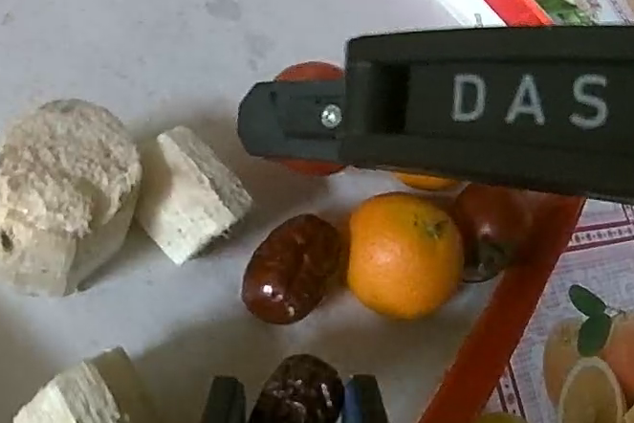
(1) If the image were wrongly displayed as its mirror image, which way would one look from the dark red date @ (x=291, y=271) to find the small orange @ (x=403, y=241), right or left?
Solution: left
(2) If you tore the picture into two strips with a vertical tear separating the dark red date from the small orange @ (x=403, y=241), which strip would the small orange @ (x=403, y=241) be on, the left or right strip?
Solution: right
